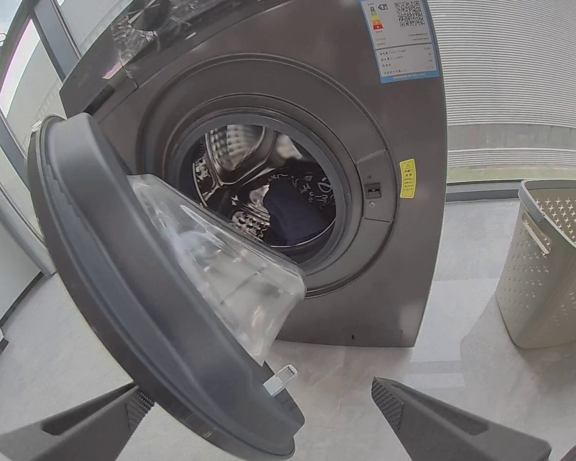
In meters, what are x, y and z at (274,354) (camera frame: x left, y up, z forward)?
(0.035, -0.369, 0.628)

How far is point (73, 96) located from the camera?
0.284 meters

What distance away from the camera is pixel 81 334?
94.8cm

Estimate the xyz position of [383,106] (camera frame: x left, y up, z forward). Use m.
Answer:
(-0.111, 0.143, 0.244)

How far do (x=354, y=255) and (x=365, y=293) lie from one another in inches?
3.80

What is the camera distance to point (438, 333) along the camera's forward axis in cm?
53.9

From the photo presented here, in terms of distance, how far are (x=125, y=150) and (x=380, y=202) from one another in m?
0.437

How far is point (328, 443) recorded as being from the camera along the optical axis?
0.390 metres

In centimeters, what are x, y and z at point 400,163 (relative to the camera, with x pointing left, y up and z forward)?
(-14.2, 8.6, 27.7)

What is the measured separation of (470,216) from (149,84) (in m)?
1.151

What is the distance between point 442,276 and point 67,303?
2448mm

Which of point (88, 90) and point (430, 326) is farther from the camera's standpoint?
point (430, 326)

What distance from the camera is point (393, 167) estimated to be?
28.5cm

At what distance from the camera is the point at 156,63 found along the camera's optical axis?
9.75 inches

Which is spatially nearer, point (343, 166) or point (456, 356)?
point (343, 166)

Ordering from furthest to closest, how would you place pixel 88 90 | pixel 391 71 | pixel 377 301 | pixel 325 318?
pixel 325 318, pixel 377 301, pixel 88 90, pixel 391 71

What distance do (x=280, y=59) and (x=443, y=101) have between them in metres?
0.187

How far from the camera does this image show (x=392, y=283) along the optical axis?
0.400 m

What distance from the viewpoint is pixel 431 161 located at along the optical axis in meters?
0.264

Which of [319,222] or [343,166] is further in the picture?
[319,222]

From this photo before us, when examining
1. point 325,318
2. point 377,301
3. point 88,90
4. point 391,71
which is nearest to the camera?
point 391,71

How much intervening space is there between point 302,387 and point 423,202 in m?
0.523

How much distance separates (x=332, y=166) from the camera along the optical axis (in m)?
0.306
